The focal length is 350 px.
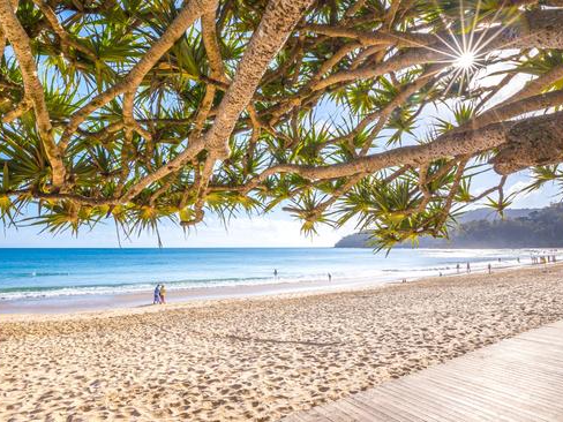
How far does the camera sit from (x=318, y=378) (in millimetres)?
3418

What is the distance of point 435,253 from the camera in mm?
72446

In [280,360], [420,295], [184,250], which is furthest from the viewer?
[184,250]

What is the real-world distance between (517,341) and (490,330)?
102 inches

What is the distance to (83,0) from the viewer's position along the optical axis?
1.38 m

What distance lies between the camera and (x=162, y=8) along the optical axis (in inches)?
48.9

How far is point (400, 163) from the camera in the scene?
4.68ft

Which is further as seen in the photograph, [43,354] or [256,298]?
[256,298]

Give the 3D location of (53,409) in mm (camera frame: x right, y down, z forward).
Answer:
(-2065, 1803, 3179)

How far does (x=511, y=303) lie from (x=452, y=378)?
22.5ft

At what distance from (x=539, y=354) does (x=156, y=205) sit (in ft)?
9.17

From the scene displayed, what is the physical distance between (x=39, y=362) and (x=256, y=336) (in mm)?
3264

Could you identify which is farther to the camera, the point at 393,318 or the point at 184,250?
the point at 184,250

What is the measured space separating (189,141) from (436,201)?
1.62m

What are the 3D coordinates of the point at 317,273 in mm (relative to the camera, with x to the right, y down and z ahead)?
(3352, 5775, 31928)

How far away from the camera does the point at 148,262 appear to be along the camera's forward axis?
45617 millimetres

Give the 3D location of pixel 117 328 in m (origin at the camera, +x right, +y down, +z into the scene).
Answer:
(-3.99, 2.84, 8.50)

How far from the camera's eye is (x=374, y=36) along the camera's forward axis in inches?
52.7

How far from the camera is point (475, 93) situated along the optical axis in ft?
6.52

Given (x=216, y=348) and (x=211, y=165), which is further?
(x=216, y=348)

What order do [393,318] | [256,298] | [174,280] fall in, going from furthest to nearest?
[174,280], [256,298], [393,318]

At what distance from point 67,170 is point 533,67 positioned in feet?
7.27

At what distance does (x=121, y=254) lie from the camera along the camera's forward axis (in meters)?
63.6
